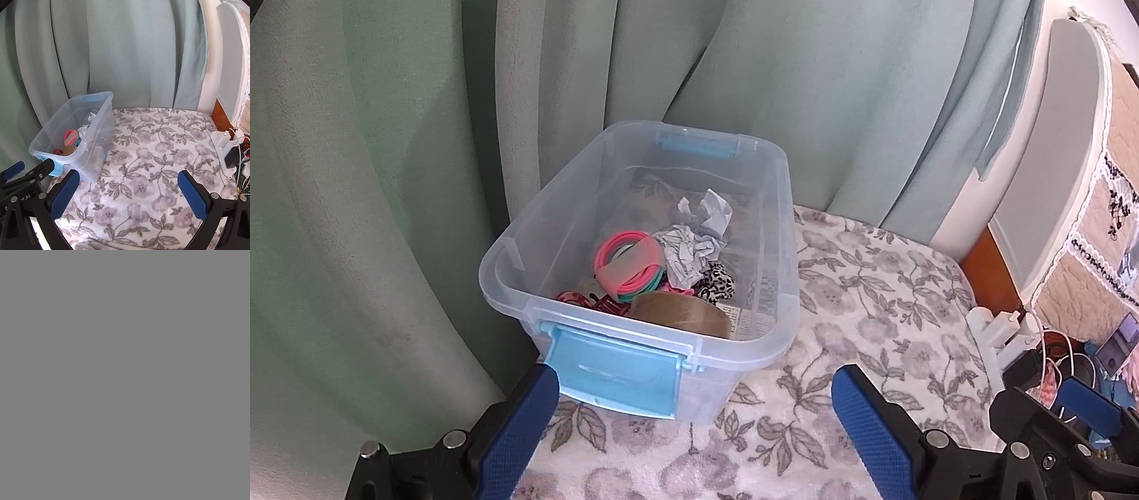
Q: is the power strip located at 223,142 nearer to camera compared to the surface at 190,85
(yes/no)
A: yes
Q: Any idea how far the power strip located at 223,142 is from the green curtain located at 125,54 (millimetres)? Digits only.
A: 466
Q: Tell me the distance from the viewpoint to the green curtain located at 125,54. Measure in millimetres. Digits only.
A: 389
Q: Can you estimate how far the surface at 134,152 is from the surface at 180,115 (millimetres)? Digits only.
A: 296
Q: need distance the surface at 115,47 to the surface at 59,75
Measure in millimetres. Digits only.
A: 248
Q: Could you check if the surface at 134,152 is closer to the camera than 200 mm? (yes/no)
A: no
